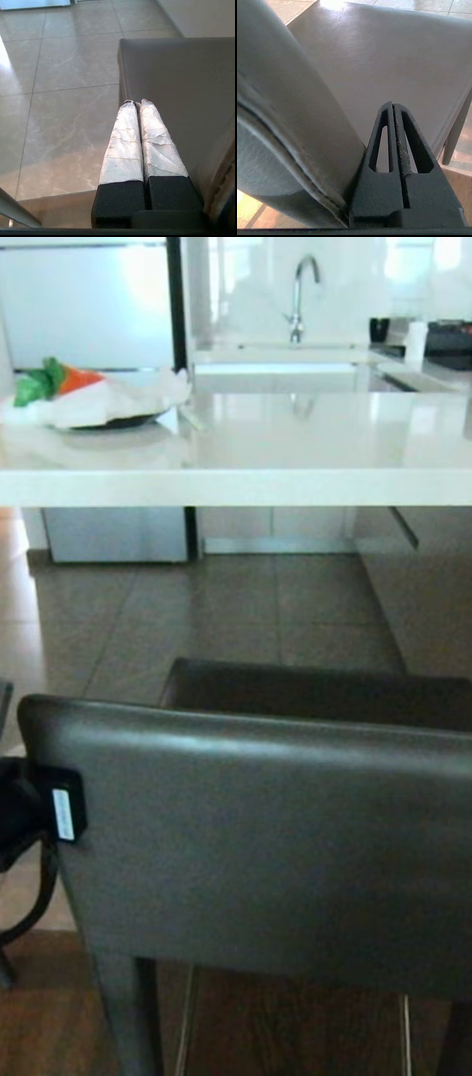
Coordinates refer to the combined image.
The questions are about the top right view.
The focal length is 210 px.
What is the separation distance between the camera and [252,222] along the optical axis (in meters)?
0.778

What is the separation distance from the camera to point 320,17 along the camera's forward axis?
0.454 metres

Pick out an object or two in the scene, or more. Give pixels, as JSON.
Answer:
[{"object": "seat", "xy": [410, 49]}]

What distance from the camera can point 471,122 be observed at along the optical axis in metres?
0.831

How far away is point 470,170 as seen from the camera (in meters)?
0.718

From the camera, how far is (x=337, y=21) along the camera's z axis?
440 mm

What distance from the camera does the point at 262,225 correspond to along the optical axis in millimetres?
775

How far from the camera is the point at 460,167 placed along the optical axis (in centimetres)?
73.2
